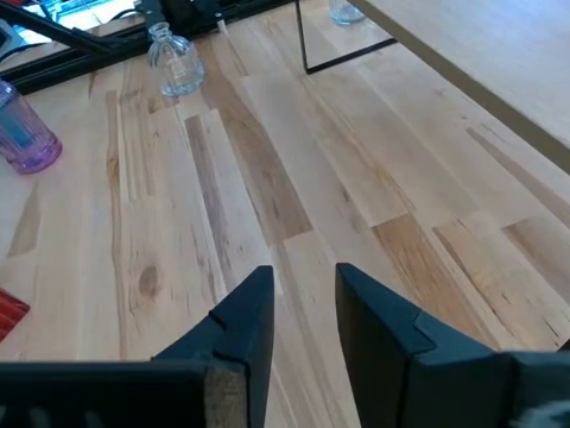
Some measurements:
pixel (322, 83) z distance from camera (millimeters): 481
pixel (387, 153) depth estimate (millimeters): 387
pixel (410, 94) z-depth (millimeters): 438
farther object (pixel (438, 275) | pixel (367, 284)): pixel (438, 275)
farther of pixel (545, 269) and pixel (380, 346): pixel (545, 269)
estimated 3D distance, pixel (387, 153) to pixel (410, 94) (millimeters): 98
